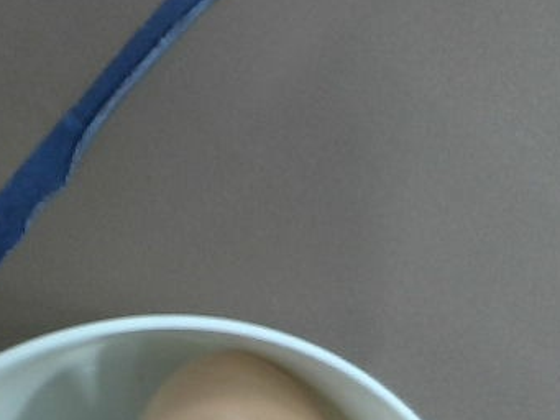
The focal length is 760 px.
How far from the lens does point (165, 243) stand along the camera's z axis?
0.167 metres

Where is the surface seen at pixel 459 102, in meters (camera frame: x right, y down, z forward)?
(0.041, -0.025, 0.183)

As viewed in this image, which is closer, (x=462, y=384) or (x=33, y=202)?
(x=33, y=202)

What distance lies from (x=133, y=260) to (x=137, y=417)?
0.109ft

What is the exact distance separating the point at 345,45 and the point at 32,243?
8.3 cm

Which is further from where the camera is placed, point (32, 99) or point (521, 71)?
point (521, 71)

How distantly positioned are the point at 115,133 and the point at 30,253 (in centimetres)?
3.2

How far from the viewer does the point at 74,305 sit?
0.163 metres

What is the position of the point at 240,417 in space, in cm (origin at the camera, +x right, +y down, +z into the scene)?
(-0.8, 3.9, 14.8)

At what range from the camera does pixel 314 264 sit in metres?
0.176

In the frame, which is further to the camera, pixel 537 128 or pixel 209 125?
pixel 537 128

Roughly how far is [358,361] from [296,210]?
0.037m

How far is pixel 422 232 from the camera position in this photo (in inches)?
7.18

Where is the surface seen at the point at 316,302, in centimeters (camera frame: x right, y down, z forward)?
(0.8, 2.1, 17.6)

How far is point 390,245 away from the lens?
0.592 ft

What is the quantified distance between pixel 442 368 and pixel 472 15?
82 millimetres

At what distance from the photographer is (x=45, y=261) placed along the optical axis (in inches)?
6.32

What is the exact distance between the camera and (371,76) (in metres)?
0.177

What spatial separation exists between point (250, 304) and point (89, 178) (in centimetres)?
4.5

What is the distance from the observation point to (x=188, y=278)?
0.169 meters

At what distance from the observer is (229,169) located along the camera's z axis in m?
0.170
